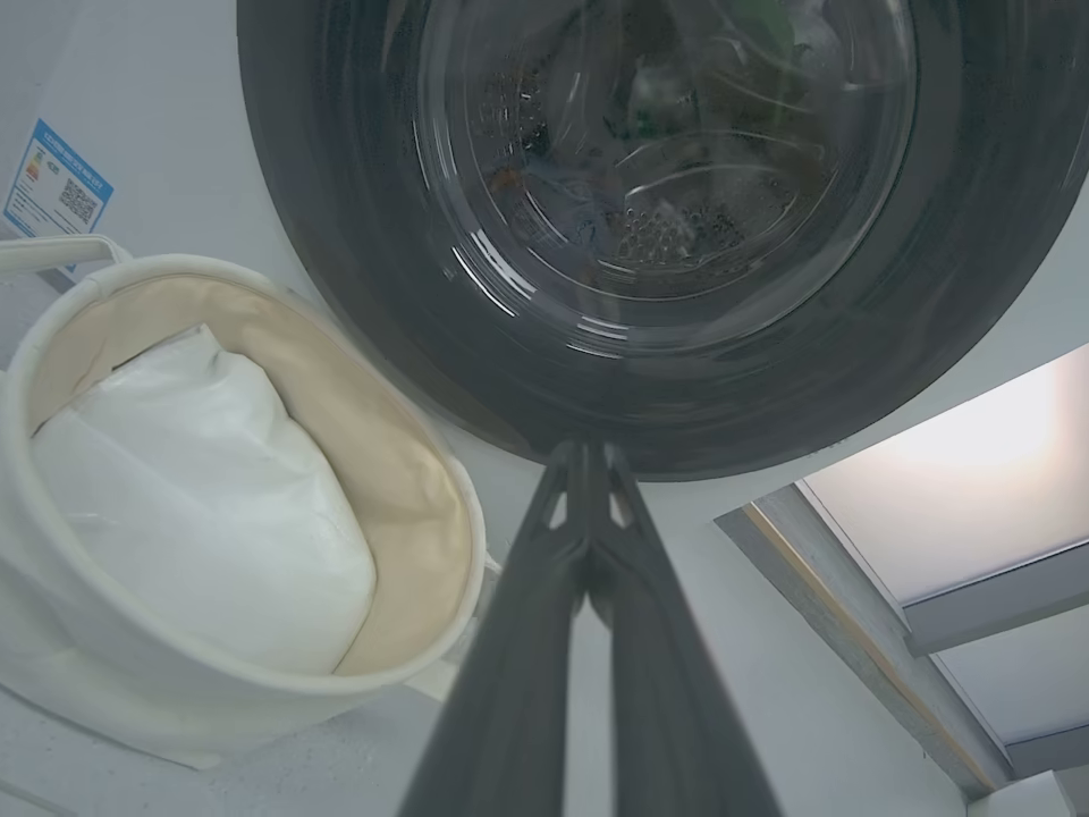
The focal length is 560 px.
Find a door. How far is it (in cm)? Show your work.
Position in the image: (332, 249)
Edge pixels: (292, 240), (1054, 240)
Apparent size = 1054 - 292 = 762 px
Actual size ≈ 49.2 cm
Depth = focal length * actual size / apparent size = 560 * 49.2 / 762 = 36.2 cm
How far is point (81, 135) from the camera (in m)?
0.407
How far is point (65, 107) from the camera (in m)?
0.396
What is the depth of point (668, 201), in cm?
41.6
